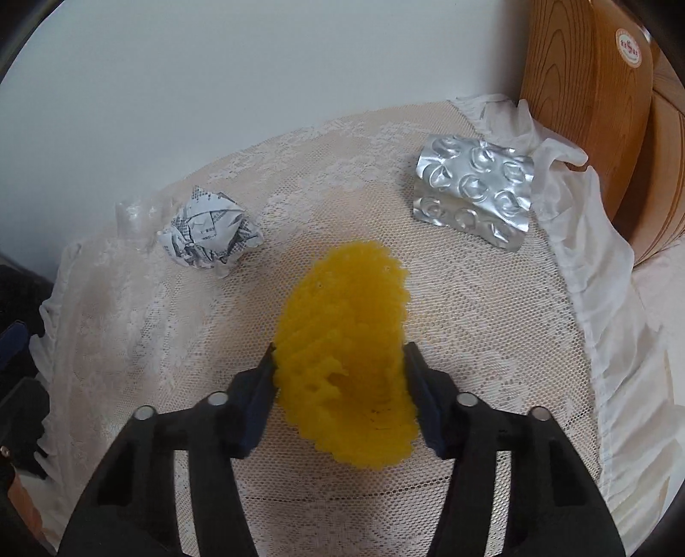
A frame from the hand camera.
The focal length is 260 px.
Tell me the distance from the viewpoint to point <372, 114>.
I'd estimate 0.221 metres.
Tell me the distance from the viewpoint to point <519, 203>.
I'd estimate 0.125 metres.
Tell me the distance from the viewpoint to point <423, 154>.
I'd estimate 0.143 metres.
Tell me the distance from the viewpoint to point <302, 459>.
I'd estimate 0.116 metres.
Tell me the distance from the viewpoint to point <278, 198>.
I'd estimate 0.194 metres.
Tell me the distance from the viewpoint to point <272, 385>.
I'd estimate 0.097 metres.
